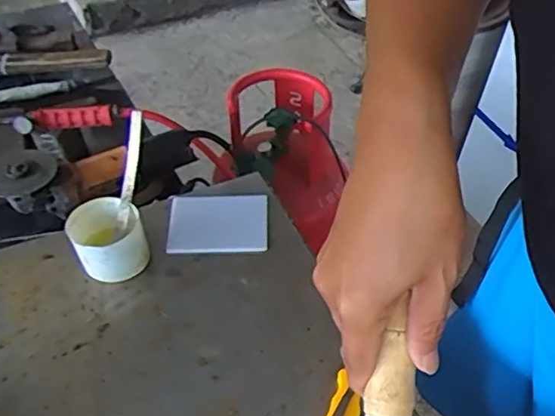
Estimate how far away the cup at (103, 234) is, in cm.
56.7
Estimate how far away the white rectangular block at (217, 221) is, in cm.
62.1
